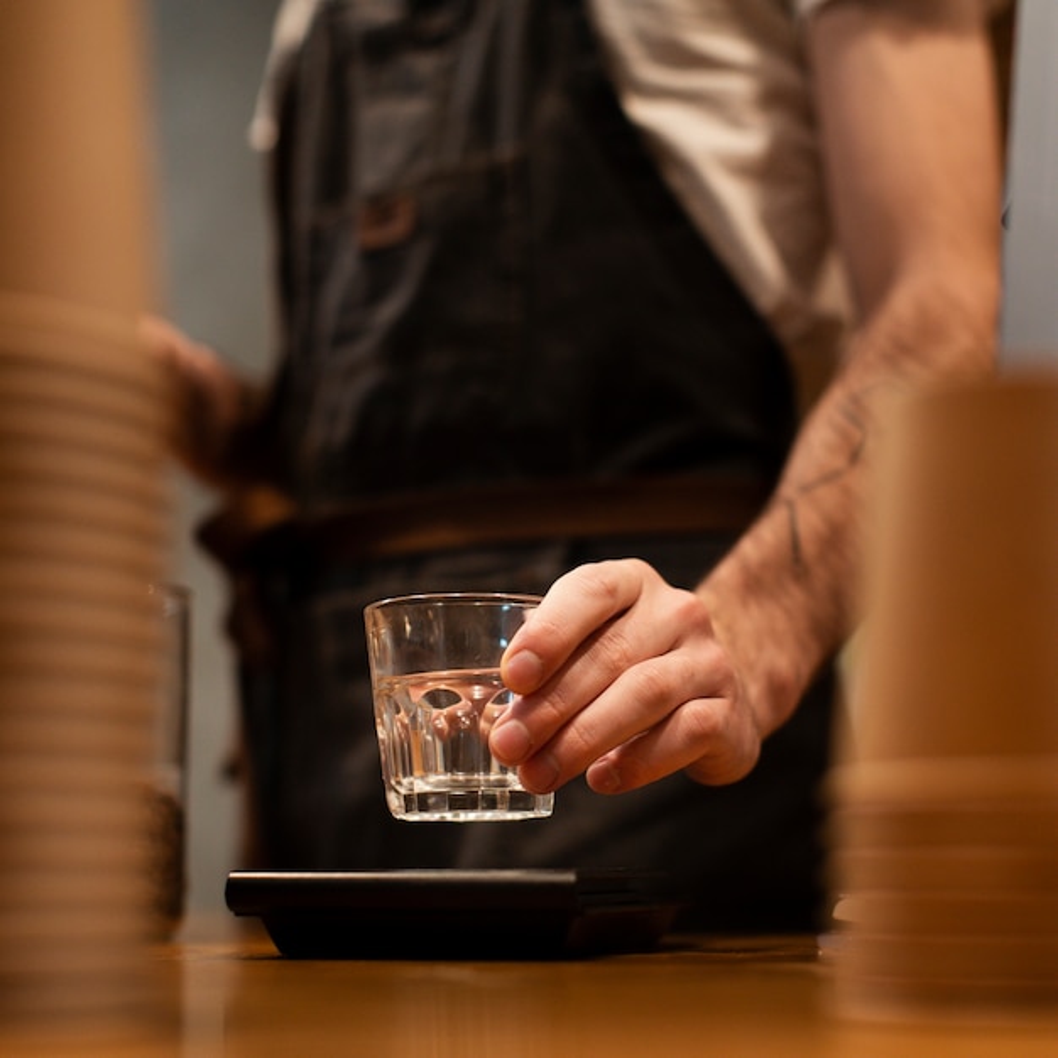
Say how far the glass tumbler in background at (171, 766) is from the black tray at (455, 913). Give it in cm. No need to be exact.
Approx. 26 cm
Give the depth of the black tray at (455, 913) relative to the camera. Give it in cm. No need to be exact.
Approx. 89 cm
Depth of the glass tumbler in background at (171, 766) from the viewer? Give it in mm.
Approx. 1119 mm
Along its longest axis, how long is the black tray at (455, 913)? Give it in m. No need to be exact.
Approx. 0.16 m
